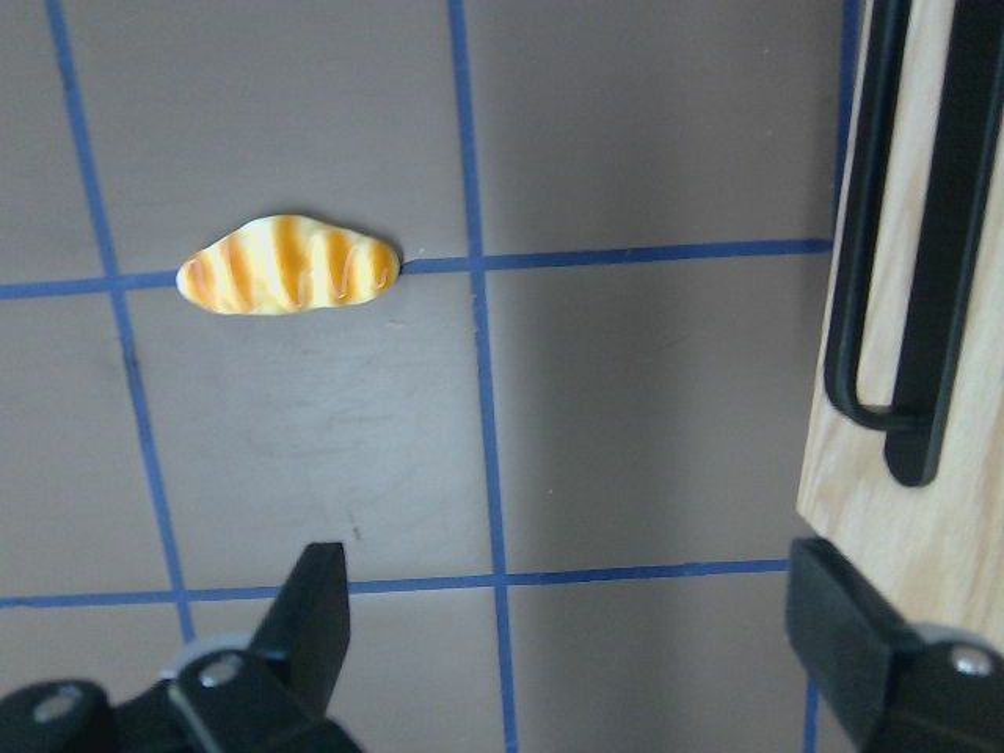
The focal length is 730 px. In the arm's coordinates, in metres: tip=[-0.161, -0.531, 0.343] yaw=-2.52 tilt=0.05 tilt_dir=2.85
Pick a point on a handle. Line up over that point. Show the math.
Handle: pixel (915, 419)
Where the gripper would land: (527, 308)
Error right in the image ≈ 0.138 m
Error up in the image ≈ -0.009 m
Image right, in the arm's axes = (cos(yaw), sin(yaw)) = (cos(-2.52), sin(-2.52)) = (-0.813, -0.582)
Image up, in the arm's axes = (-sin(yaw), cos(yaw)) = (0.582, -0.813)
Move = error right · image right + error up · image up = 0.138 · (-0.813, -0.582) + (-0.009) · (0.582, -0.813) = (-0.117, -0.073) m
Target = tip + move = (-0.161, -0.531) + (-0.117, -0.073) = (-0.278, -0.604) m
Length of the move = √((-0.117)² + (-0.073)²) = 0.138 m
Lined up to begin with (within 0.02 m)? 0.138 ≥ 0.02, so no
